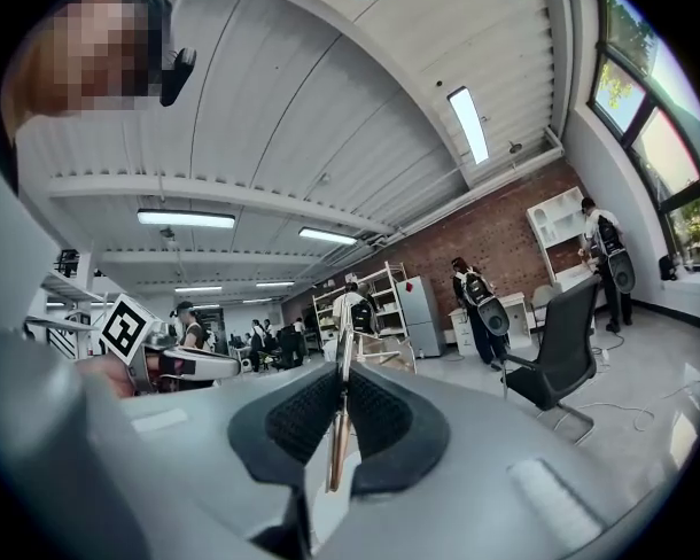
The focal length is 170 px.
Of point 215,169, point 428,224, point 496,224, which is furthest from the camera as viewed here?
point 428,224

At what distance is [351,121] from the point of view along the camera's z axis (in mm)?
1317

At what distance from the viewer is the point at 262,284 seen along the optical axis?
4.655 meters

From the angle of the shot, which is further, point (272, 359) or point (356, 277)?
point (356, 277)

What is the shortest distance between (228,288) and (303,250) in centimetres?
273.3

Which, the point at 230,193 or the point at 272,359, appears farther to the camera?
the point at 272,359

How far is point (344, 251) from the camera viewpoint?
426.9cm

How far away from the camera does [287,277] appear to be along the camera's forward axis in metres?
5.122

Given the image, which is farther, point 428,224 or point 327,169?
point 428,224

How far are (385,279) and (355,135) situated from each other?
320.6 centimetres

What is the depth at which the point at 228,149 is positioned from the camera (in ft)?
3.990

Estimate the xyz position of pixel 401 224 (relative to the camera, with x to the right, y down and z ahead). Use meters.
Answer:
(1.231, -1.331, 3.942)

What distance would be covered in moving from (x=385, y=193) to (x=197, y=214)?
8.749 ft

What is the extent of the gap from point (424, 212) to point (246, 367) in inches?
248.44

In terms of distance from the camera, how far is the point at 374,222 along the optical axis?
3.474 m

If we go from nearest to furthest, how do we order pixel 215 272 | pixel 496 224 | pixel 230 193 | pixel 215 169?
pixel 215 169
pixel 230 193
pixel 496 224
pixel 215 272

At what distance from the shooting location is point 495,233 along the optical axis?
8.123 feet

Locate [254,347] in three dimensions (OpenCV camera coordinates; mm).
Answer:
(-2527, 1800, 4052)

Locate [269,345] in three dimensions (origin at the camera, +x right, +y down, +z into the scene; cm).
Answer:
(-225.2, 186.4, 439.0)

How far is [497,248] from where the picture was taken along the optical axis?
2.479m

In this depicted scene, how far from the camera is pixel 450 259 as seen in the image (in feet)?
10.219

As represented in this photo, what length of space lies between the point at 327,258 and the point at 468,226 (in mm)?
3372

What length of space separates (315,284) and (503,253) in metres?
4.783
